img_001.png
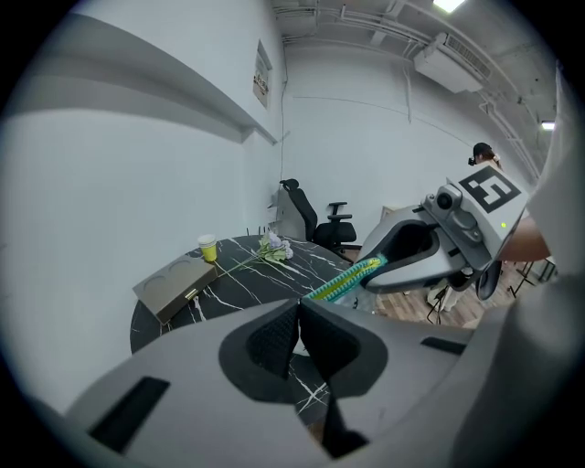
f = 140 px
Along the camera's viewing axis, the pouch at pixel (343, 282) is 12.0 cm out.
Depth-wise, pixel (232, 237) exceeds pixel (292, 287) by 61.6 cm.
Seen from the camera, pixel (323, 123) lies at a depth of 146.5 cm.
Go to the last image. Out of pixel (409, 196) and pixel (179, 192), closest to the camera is pixel (179, 192).
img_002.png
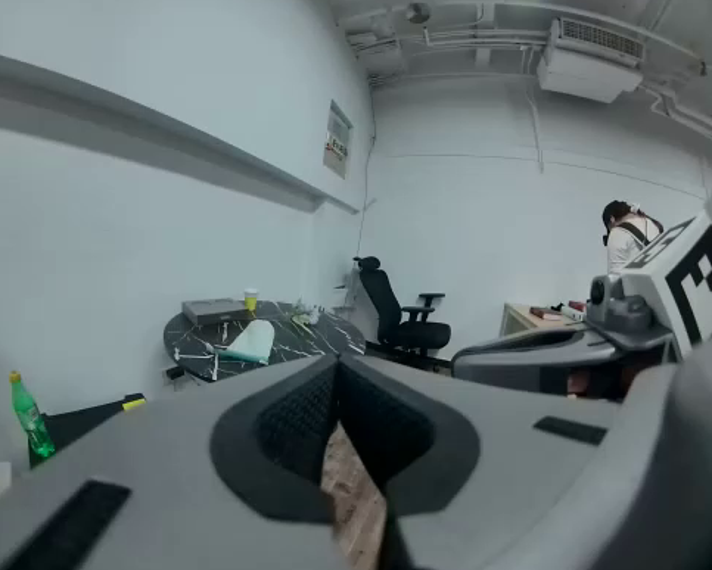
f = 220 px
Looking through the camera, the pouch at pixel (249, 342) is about 68.0 cm away.
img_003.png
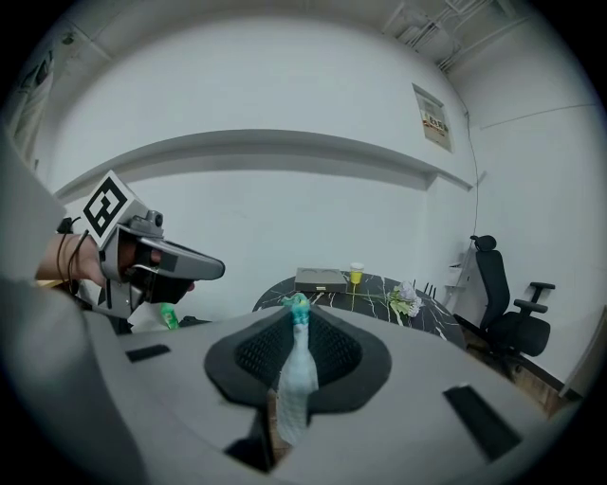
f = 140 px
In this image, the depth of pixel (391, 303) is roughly 50.8 cm.
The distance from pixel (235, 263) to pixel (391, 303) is 82.0 cm.
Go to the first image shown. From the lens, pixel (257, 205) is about 130.8 cm away.
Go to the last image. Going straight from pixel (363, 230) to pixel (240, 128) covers 90.3 cm.
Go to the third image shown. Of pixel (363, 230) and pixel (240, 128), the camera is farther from pixel (363, 230).
